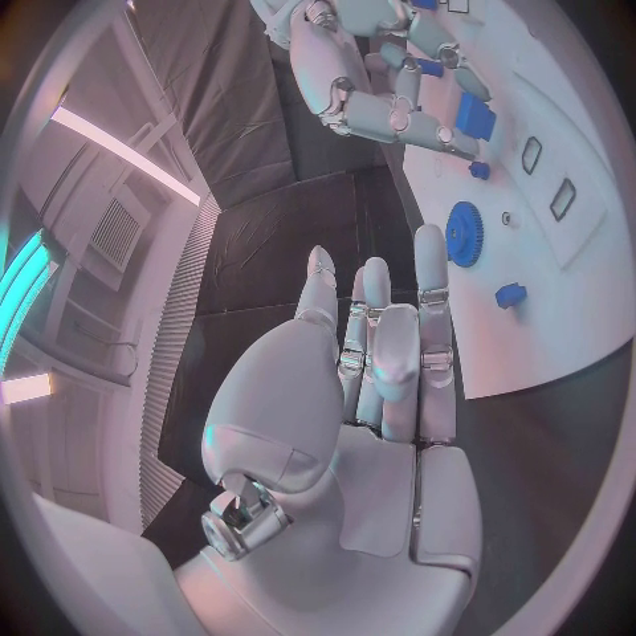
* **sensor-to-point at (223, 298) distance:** 39.6 inches.
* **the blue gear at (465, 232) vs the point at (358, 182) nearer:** The blue gear at (465, 232).
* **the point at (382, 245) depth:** 31.4 inches.
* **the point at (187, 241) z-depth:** 57.6 inches.
